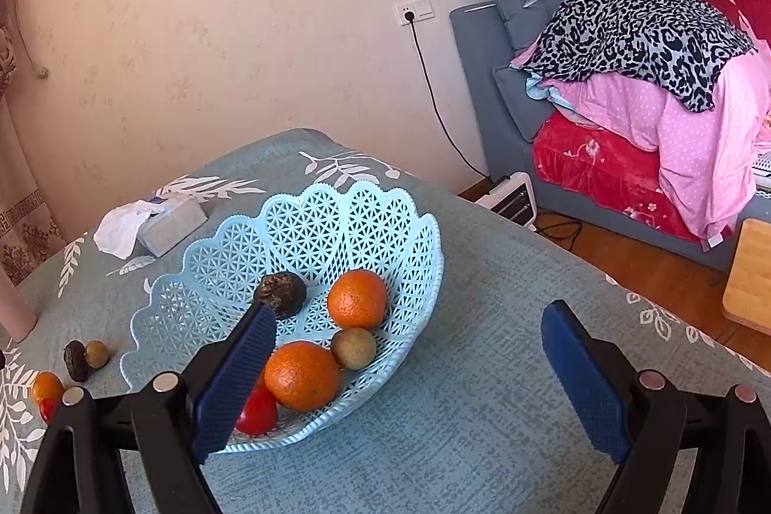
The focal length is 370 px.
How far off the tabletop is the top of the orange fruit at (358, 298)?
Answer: Around 33 mm.
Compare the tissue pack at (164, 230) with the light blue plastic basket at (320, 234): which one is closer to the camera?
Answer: The light blue plastic basket.
